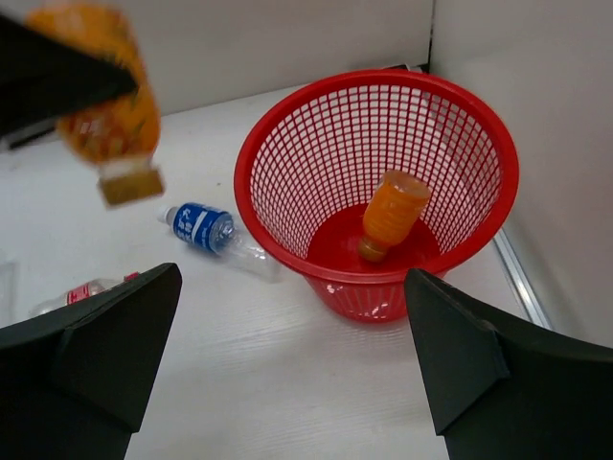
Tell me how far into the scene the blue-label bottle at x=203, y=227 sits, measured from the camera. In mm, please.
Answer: 536 millimeters
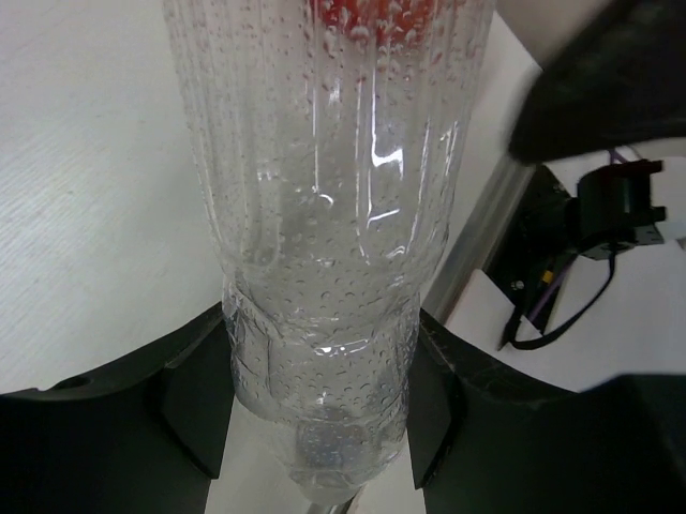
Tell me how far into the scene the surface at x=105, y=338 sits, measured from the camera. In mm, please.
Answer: 288 millimeters
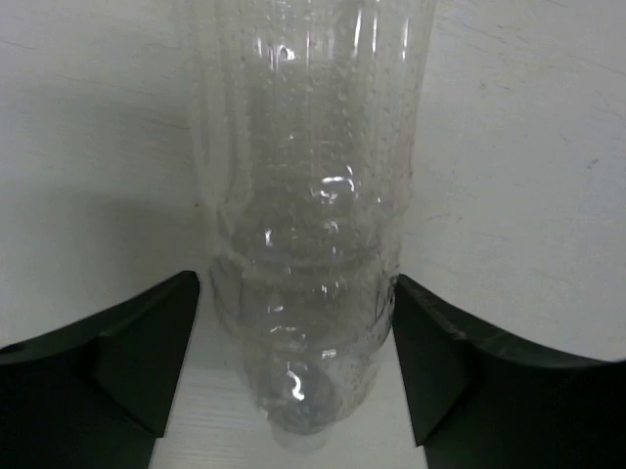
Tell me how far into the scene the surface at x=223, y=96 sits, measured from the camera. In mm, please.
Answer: 128 millimeters
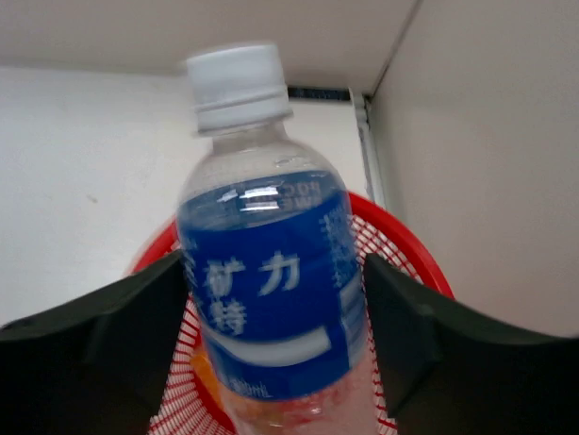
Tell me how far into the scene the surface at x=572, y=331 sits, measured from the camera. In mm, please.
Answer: 296 millimeters
